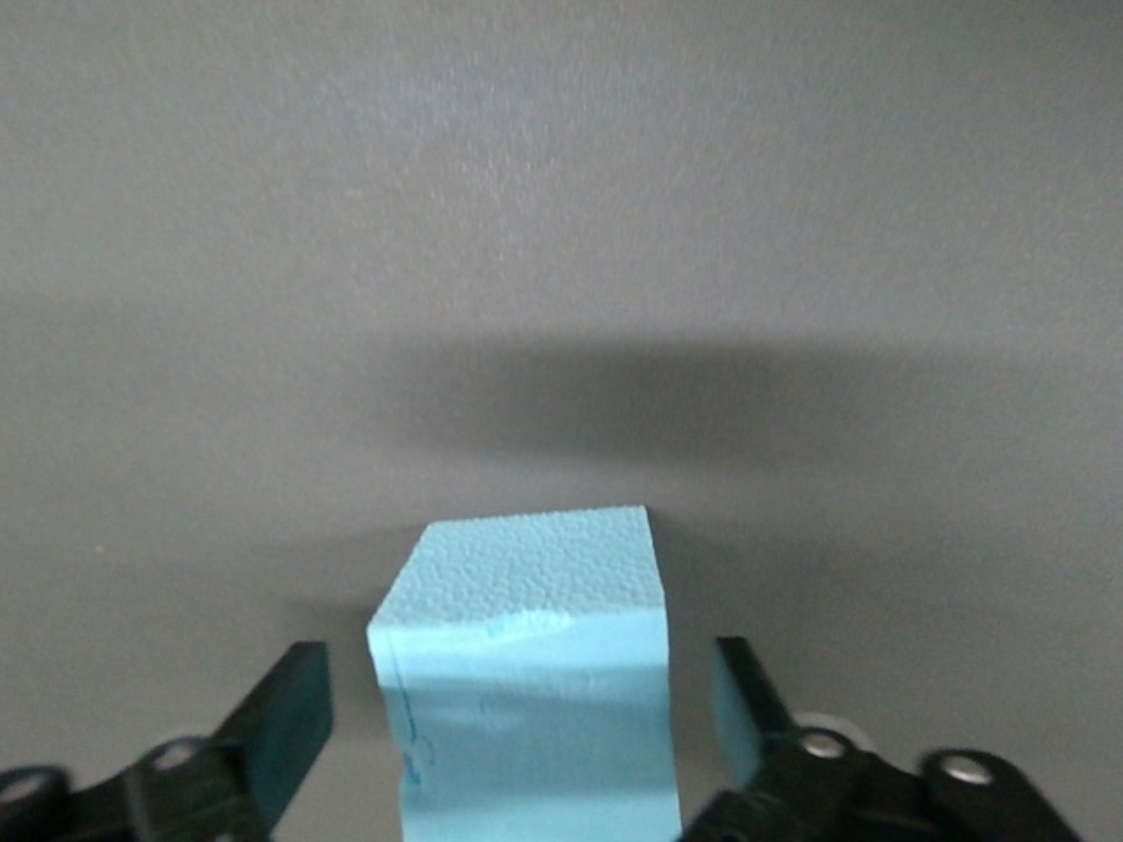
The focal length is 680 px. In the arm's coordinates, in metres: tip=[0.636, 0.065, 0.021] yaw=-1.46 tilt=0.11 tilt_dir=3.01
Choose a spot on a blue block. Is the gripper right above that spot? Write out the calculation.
Blue block: pixel (516, 635)
Where the gripper would land: (524, 685)
Offset right in the image ≈ 0.002 m
Offset up in the image ≈ 0.029 m
Image right, in the arm's axes = (cos(yaw), sin(yaw)) = (cos(-1.46), sin(-1.46)) = (0.111, -0.994)
Image up, in the arm's axes = (-sin(yaw), cos(yaw)) = (0.994, 0.111)
Move = offset right × image right + offset up × image up = 0.002 × (0.111, -0.994) + 0.029 × (0.994, 0.111) = (0.029, 0.001) m
Target = tip + move = (0.636, 0.065) + (0.029, 0.001) = (0.665, 0.066) m
Length of the move = √(0.029² + 0.001²) = 0.029 m
Lined up (within 0.02 m)? 0.029 ≥ 0.02, so no
